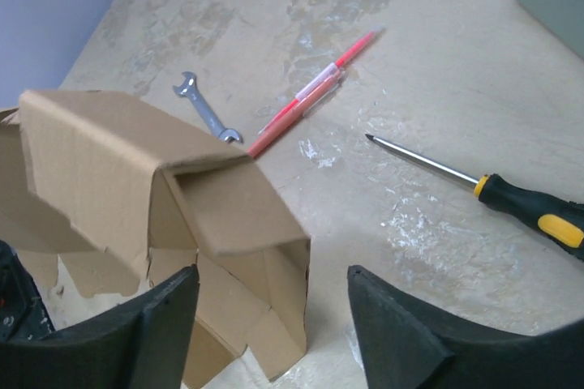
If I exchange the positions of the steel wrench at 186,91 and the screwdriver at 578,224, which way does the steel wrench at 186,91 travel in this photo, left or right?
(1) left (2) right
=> 2
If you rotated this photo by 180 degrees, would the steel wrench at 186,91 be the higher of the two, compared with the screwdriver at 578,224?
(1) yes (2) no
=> 2
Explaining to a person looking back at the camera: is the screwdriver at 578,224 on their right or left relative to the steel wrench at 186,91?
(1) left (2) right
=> 1
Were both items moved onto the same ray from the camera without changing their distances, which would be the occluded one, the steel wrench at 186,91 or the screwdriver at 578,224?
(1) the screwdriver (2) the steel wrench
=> 2
